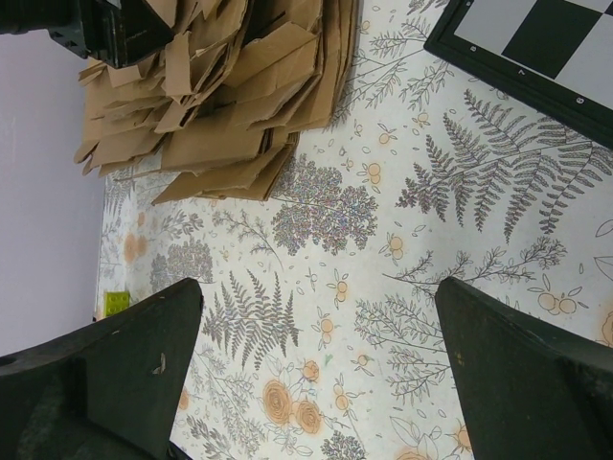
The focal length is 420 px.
**Question:** the depth at the spot at pixel 180,123?
A) 8 inches B) 15 inches
**Answer:** B

**Question:** Kindly provide the distance between the spot at pixel 154,234 and the spot at pixel 180,123.
A) 15 inches B) 9 inches
**Answer:** B

**Question:** how far the spot at pixel 438,266 from the spot at pixel 474,209
I need it in inches. Round it.
**Answer:** 2 inches

**Question:** In this image, which is closer: the spot at pixel 58,422 or the spot at pixel 154,234?
A) the spot at pixel 58,422 B) the spot at pixel 154,234
**Answer:** A

**Question:** Need depth of the spot at pixel 191,250 from the camera.
A) 20 inches B) 28 inches
**Answer:** A

**Question:** Please tell me whether the spot at pixel 308,296 or the spot at pixel 474,209 is farther from the camera.
A) the spot at pixel 308,296 B) the spot at pixel 474,209
**Answer:** A

**Question:** Along the viewing direction, how far away is the spot at pixel 438,266?
A) 11 inches B) 16 inches
**Answer:** A

